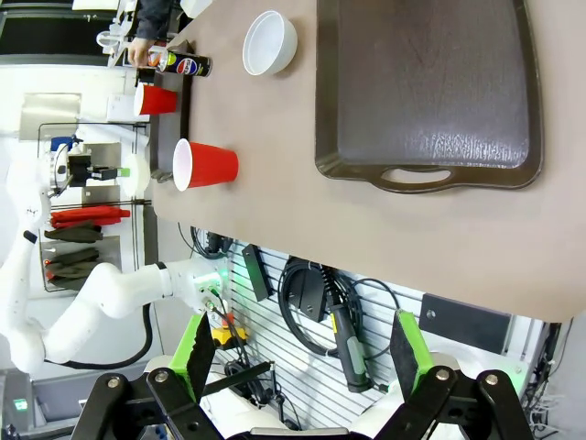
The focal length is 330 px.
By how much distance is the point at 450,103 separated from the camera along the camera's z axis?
0.309 meters

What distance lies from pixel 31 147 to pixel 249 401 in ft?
12.327

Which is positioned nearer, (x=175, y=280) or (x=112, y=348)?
(x=175, y=280)

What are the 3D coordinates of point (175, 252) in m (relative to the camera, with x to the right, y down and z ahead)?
(-1.399, 0.291, 3.631)

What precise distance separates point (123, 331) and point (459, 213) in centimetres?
467.0

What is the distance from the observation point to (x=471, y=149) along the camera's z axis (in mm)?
301

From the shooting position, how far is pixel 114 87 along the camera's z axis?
131.52 inches

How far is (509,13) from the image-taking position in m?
0.236

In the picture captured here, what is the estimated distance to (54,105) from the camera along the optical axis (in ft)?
9.566

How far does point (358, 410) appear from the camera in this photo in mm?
634

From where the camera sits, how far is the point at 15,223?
283.7cm

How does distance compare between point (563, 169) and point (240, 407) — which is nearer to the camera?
point (563, 169)

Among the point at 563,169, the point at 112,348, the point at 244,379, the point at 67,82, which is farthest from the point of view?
the point at 112,348

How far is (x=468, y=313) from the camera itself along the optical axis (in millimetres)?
443

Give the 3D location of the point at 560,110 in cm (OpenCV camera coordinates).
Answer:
(24.1, -10.7, 22.2)

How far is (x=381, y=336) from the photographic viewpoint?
59.3cm

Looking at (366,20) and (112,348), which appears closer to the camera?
(366,20)

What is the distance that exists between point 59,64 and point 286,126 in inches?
154.14

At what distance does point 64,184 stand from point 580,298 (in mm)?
980

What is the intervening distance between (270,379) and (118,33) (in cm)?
276.9

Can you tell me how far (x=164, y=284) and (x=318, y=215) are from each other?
654mm

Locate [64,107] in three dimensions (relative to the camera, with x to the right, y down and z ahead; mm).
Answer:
(-2693, -1378, 3006)

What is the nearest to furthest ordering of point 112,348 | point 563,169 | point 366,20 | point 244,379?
1. point 563,169
2. point 366,20
3. point 244,379
4. point 112,348
